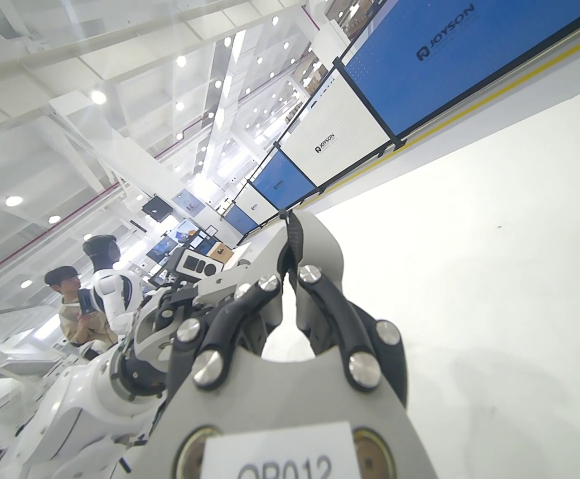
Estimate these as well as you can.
I want the one farther from the camera, pixel (357, 91) or pixel (117, 277).
=> pixel (357, 91)
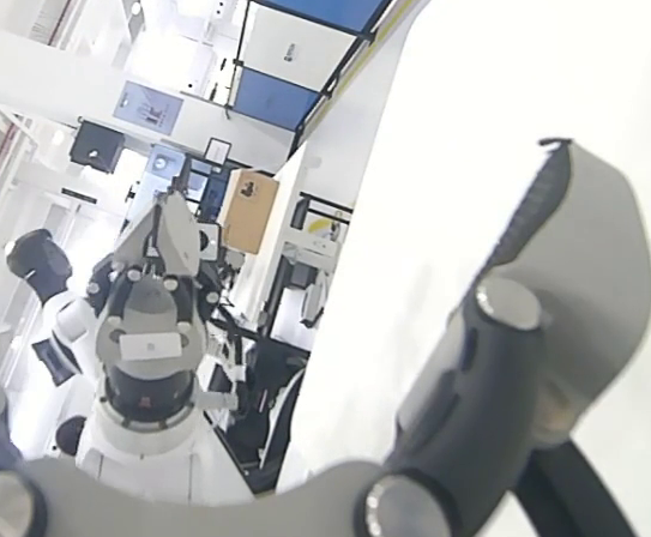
I want the one farther from the camera, pixel (176, 353) or pixel (285, 114).
=> pixel (285, 114)
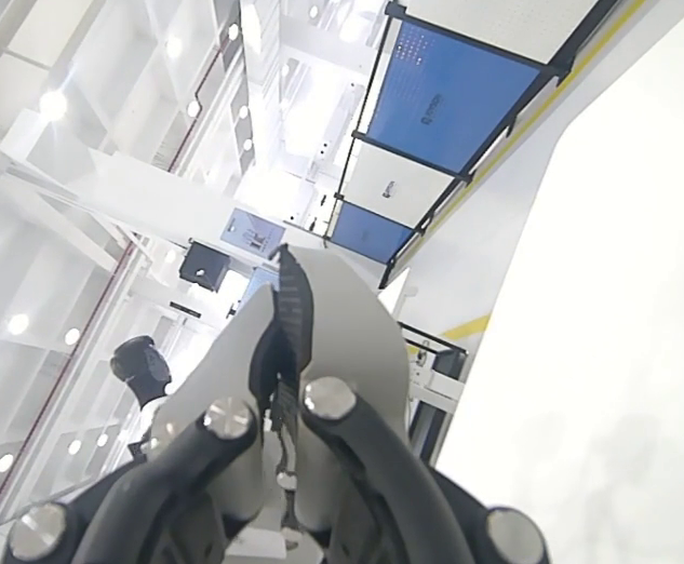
I want the one farther from the camera, pixel (445, 75) or pixel (19, 333).
=> pixel (19, 333)
